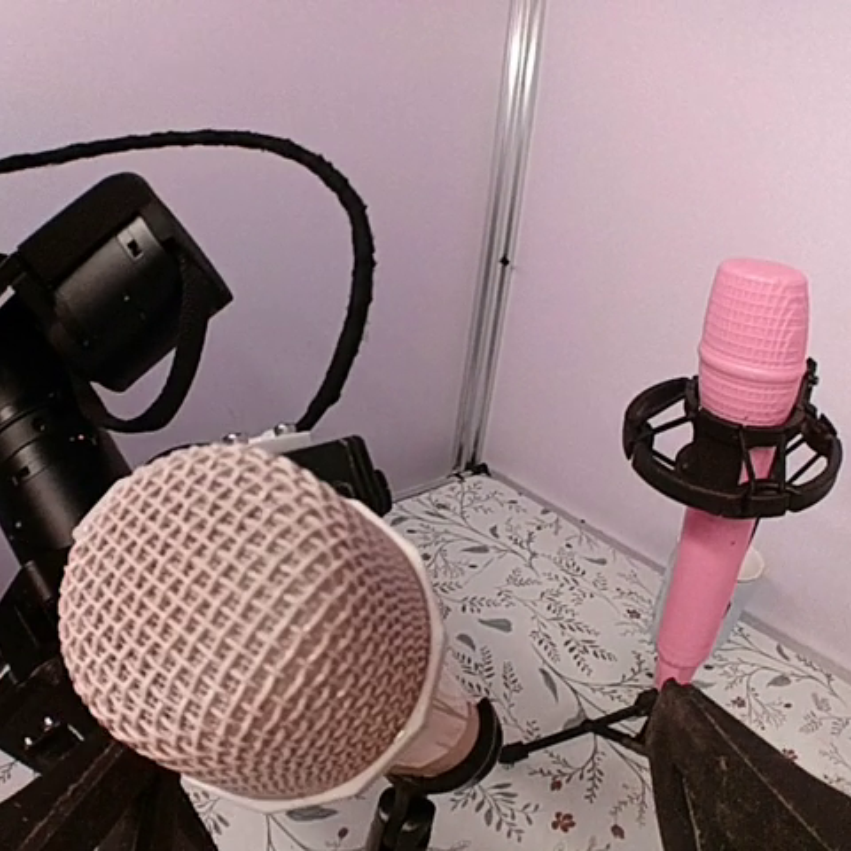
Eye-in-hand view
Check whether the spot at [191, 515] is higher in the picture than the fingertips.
Yes
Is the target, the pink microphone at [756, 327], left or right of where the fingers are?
Right
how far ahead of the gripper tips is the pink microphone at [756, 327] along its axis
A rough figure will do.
5 in
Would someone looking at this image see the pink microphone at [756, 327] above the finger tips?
Yes
